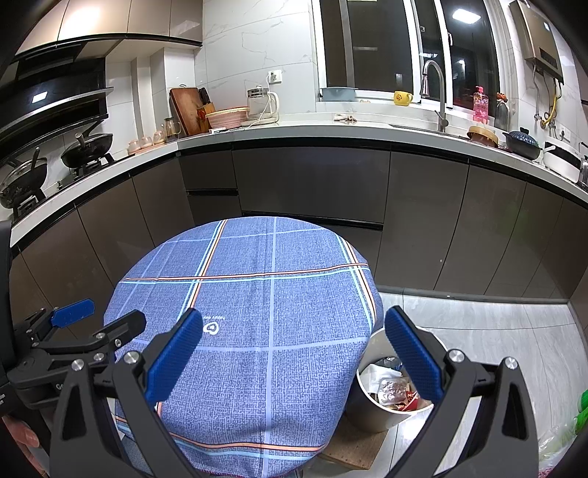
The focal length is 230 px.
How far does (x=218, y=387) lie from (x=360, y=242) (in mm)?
879

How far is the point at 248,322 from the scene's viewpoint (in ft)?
1.112

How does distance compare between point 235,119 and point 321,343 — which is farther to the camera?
point 235,119

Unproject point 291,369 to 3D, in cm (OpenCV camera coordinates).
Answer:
(-0.4, 16.2, 26.3)

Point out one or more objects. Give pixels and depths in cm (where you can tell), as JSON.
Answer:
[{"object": "pale round bin", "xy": [390, 416], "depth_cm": 27.7}, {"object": "stove", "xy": [92, 168]}, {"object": "sink tap", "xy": [442, 98], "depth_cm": 87.7}, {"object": "flat board", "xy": [353, 449]}]

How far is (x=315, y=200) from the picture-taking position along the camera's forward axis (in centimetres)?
95.7

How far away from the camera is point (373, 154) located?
769mm

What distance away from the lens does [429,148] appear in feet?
2.235

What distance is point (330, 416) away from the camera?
0.728 feet

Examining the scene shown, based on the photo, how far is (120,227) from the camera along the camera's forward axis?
2.551 ft

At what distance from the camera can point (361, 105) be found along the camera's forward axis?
1143 millimetres

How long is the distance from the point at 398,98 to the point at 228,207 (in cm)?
119.7

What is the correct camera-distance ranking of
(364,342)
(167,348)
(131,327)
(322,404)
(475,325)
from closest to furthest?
(167,348), (131,327), (322,404), (364,342), (475,325)

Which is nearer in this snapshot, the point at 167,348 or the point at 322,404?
the point at 167,348

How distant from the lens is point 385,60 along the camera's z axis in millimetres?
1003

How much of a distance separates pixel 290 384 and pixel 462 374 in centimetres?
24.0

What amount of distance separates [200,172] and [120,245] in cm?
54.9

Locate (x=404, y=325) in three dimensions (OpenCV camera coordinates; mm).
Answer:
(49, 36, 89)
